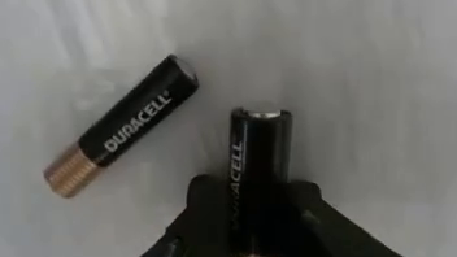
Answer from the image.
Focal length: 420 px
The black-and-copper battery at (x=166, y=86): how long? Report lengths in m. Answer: roughly 0.046 m
